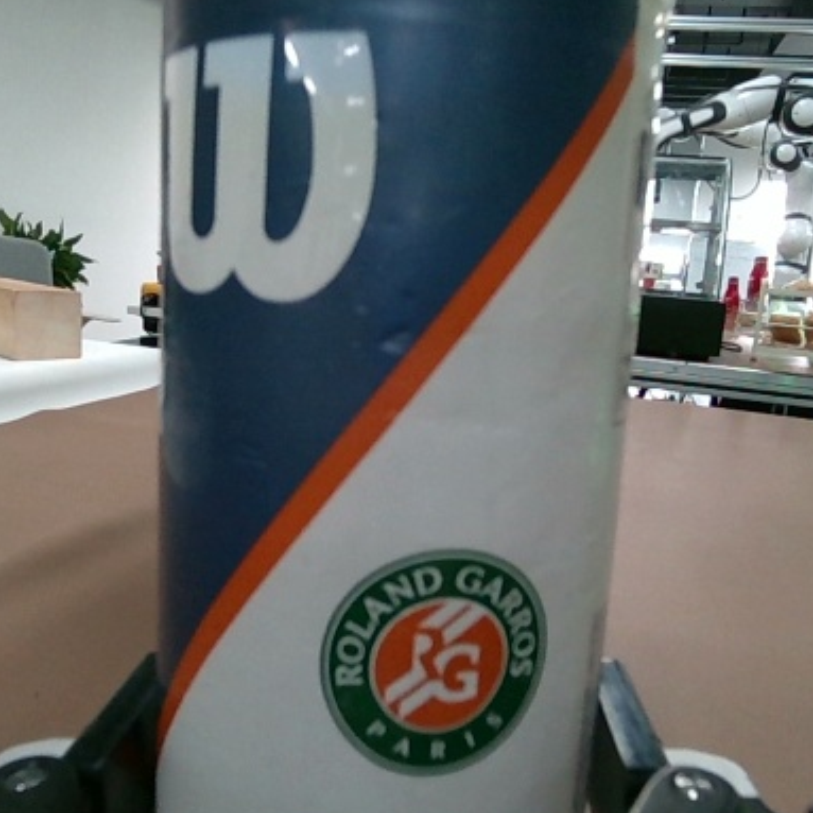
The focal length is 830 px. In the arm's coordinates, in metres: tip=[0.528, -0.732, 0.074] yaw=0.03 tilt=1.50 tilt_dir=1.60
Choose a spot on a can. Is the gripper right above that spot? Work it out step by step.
Can: at (412, 71)
Going straight down, the gripper lands: below the picture
Error right in the picture ≈ 0.000 m
Error up in the picture ≈ -0.061 m (measured parallel to the ground, though from here the point appears above the landing spot)
Picture right, in the arm's axes = (cos(yaw), sin(yaw)) = (cos(0.03), sin(0.03)) = (1.000, 0.030)
Picture up, in the arm's axes = (-sin(yaw), cos(yaw)) = (-0.030, 1.000)
Move = error right × picture right + error up × picture up = 0.000 × (1.000, 0.030) + (-0.061) × (-0.030, 1.000) = (0.002, -0.061) m
Target = tip + move = (0.528, -0.732) + (0.002, -0.061) = (0.530, -0.793) m
Length of the move = √(0.002² + (-0.061)²) = 0.061 m
Lined up (within 0.02 m)? 0.061 ≥ 0.02, so no
